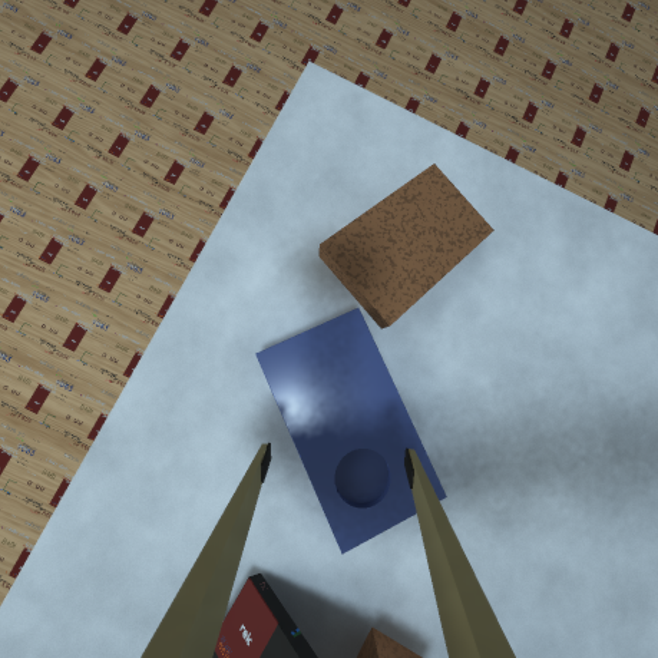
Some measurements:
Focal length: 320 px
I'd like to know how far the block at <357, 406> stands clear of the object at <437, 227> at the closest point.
7 mm.
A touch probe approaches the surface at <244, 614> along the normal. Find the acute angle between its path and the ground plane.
51°.
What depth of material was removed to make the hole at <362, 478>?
7 mm.
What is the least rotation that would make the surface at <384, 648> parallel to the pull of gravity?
0°.
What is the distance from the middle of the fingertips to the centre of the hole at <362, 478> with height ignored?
39 mm.
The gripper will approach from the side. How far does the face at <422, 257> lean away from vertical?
77°.
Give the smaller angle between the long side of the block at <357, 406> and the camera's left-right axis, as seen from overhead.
65°.
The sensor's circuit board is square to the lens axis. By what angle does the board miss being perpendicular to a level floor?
85°.
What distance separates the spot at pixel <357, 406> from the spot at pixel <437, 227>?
152 mm.
